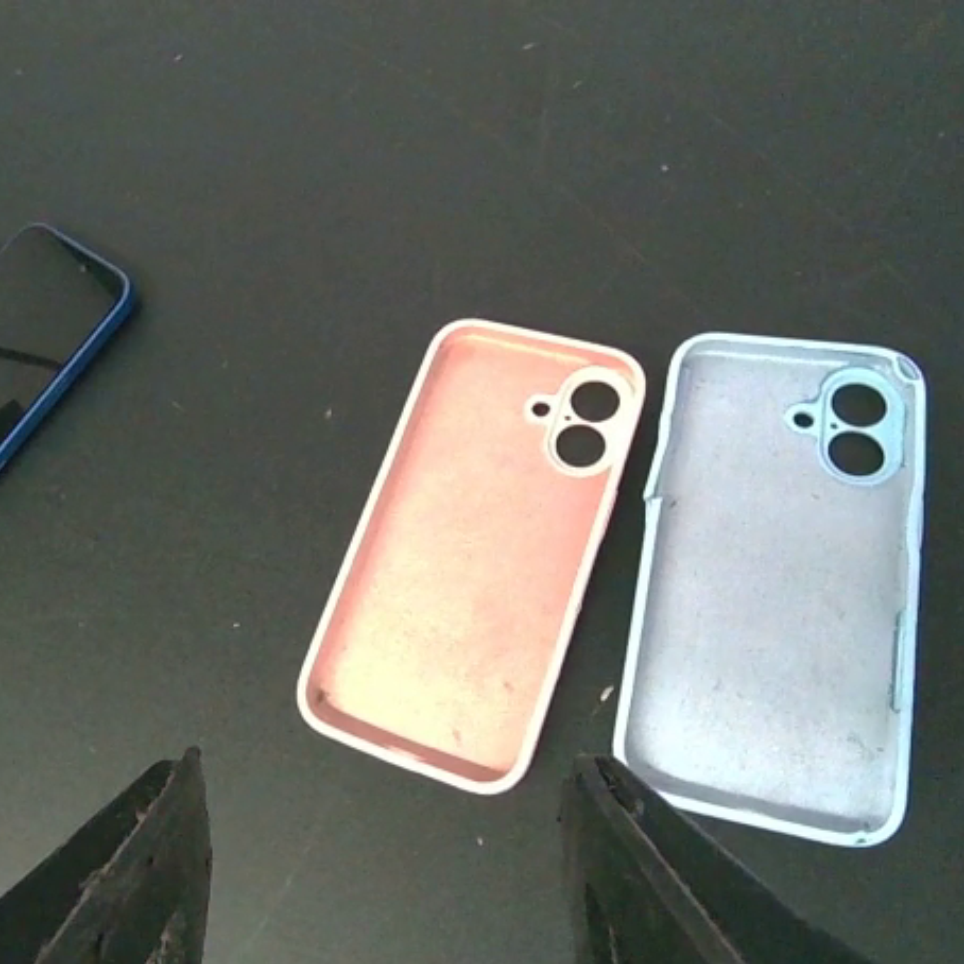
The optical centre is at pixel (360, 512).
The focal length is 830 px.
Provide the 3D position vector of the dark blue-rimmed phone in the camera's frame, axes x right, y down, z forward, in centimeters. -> (-13.0, -8.7, 34.2)
